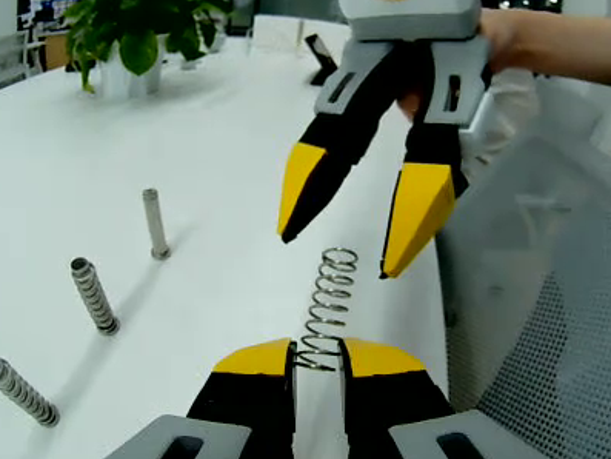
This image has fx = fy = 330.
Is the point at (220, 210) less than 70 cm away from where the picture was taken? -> yes
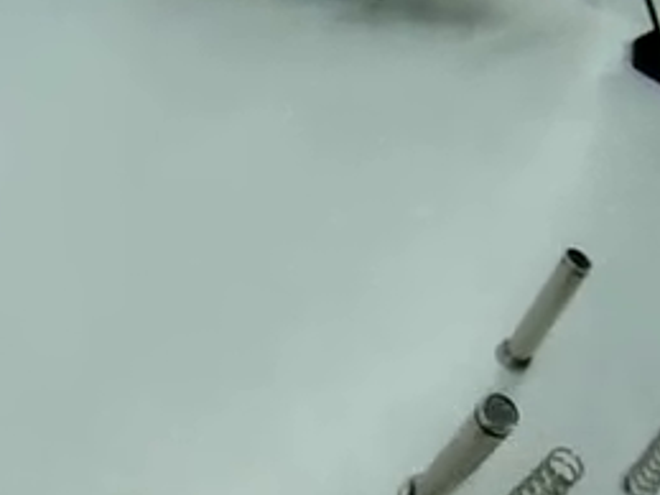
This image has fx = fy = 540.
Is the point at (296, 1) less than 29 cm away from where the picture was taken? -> no
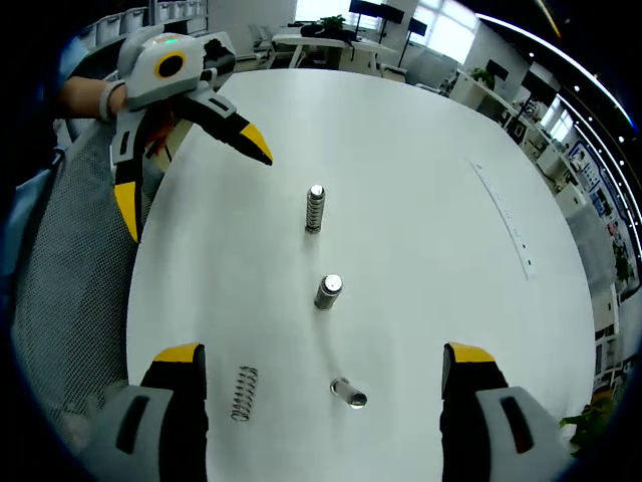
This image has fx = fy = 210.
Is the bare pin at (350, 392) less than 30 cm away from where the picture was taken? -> yes
